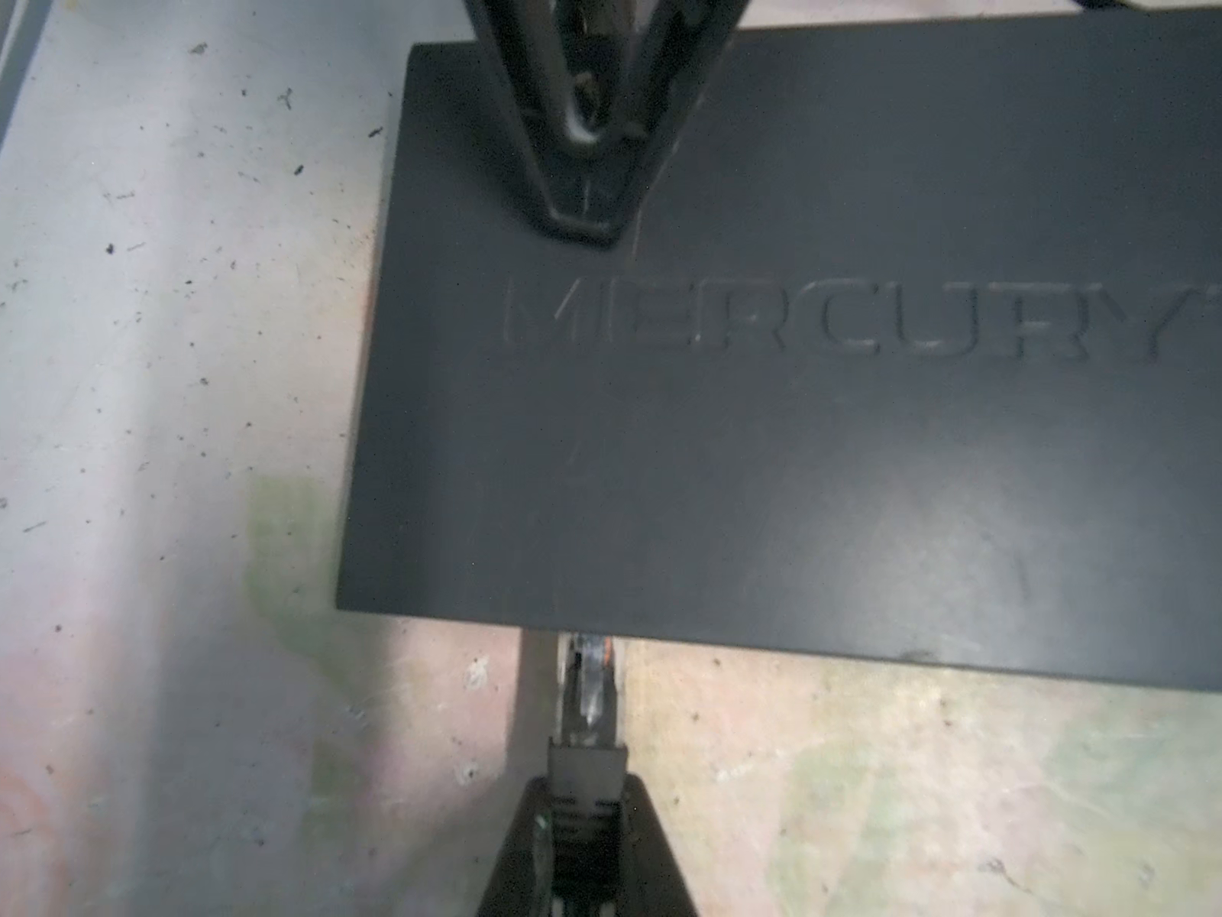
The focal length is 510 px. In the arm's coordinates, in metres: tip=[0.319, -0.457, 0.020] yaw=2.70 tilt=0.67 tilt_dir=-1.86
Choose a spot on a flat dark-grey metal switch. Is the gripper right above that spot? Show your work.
Flat dark-grey metal switch: at (818, 444)
Where the gripper would land: (575, 797)
Error right in the picture ≈ 0.046 m
Error up in the picture ≈ 0.058 m
Picture right, in the arm's axes = (cos(yaw), sin(yaw)) = (cos(2.70), sin(2.70)) = (-0.904, 0.427)
Picture up, in the arm's axes = (-sin(yaw), cos(yaw)) = (-0.427, -0.904)
Move = error right · picture right + error up · picture up = 0.046 · (-0.904, 0.427) + 0.058 · (-0.427, -0.904) = (-0.066, -0.033) m
Target = tip + move = (0.319, -0.457) + (-0.066, -0.033) = (0.253, -0.490) m
Length of the move = √((-0.066)² + (-0.033)²) = 0.074 m
Lined up (within 0.02 m)? 0.074 ≥ 0.02, so no
